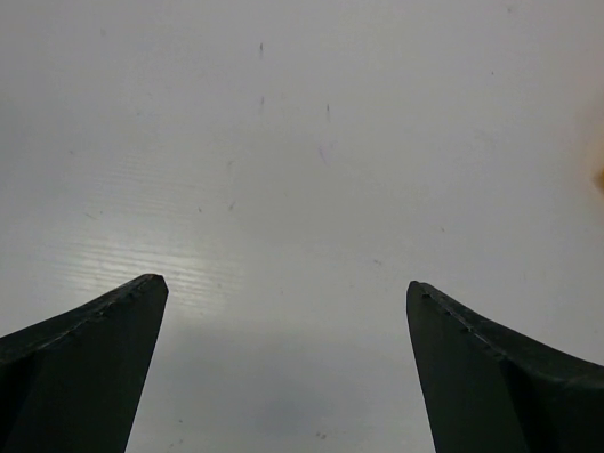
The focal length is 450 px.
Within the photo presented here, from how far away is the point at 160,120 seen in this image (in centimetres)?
39.8

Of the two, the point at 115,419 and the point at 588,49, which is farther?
the point at 588,49

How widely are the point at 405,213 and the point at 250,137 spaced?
16.4 centimetres

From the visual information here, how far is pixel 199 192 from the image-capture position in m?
0.394

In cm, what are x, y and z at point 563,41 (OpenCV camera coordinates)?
(30.4, -21.5, 52.3)

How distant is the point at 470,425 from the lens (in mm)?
93

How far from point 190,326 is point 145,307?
0.814ft

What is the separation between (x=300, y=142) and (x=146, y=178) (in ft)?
0.469

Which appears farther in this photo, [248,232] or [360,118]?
[360,118]

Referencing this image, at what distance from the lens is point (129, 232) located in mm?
374

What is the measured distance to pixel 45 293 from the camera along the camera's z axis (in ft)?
1.151

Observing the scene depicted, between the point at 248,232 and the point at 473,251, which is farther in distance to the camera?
the point at 473,251

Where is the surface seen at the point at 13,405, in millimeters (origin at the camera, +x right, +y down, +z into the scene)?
(-48, 30, 73)

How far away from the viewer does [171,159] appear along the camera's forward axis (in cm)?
39.4

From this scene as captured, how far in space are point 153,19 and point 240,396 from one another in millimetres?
346

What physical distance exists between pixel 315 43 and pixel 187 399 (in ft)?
1.150

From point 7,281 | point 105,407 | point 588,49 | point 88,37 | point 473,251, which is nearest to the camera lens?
point 105,407

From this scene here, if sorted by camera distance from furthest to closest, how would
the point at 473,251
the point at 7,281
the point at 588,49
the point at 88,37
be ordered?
the point at 588,49
the point at 473,251
the point at 88,37
the point at 7,281

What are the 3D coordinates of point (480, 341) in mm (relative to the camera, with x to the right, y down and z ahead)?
(37, 24, 91)

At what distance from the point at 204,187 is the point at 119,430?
29.6cm

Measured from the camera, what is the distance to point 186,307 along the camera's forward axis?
37.3 cm

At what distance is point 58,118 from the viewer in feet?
1.244

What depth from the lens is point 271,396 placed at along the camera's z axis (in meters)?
0.374
